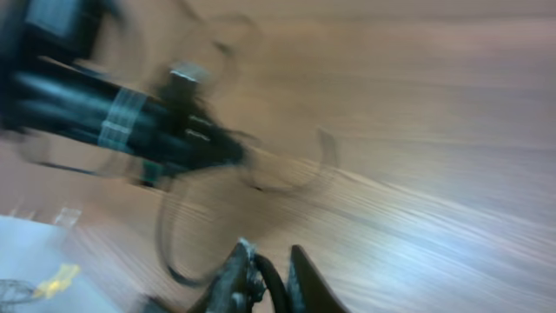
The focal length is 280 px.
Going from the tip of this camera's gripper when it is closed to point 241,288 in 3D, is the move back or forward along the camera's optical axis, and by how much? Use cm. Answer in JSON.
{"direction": "back", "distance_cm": 3.0}

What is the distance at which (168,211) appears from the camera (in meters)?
0.67

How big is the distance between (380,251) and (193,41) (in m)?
0.85

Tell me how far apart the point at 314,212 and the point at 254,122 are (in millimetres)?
269

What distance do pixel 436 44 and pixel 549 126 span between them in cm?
24.4

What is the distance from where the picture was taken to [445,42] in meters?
0.56

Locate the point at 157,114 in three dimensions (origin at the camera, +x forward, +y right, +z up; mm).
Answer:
(244, -102, 36)

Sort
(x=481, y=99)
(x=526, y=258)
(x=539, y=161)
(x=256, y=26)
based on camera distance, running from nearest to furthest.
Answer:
(x=526, y=258)
(x=539, y=161)
(x=481, y=99)
(x=256, y=26)

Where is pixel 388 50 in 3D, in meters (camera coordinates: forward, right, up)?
(0.605, 0.245, 0.225)

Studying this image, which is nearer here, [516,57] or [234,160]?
[234,160]

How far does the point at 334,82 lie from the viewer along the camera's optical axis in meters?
0.63

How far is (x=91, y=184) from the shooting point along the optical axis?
2.689 feet

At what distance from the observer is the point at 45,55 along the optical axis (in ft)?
0.72

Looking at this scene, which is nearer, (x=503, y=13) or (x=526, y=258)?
(x=526, y=258)

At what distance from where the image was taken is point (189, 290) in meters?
0.56

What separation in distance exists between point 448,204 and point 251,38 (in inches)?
25.90

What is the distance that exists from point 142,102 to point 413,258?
0.42 metres

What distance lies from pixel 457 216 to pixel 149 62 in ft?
3.00

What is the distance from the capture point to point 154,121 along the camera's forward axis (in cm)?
24.3

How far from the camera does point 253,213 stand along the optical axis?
1.874 feet

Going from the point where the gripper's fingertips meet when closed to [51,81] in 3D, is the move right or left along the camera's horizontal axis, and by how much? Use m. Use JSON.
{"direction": "left", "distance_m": 0.176}

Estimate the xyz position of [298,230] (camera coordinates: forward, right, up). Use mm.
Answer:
(518, 42, -139)

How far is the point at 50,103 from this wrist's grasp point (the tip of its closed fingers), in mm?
229

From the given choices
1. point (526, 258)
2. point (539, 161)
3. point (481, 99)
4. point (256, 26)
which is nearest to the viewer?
point (526, 258)

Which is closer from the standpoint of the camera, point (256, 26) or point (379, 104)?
point (379, 104)

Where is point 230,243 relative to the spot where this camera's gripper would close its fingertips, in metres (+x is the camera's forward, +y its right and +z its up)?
(0.469, -0.089, -0.142)

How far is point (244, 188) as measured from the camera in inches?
23.87
